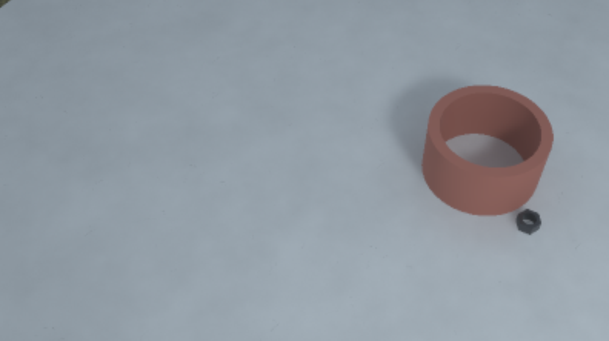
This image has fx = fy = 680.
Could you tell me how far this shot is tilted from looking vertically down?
39 degrees.

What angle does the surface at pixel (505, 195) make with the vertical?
0 degrees.

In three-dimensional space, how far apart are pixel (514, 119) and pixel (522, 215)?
0.082 m.

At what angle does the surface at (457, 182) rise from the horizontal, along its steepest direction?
90 degrees.

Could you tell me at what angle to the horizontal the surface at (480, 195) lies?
90 degrees.

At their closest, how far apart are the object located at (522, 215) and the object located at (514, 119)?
0.007 m.

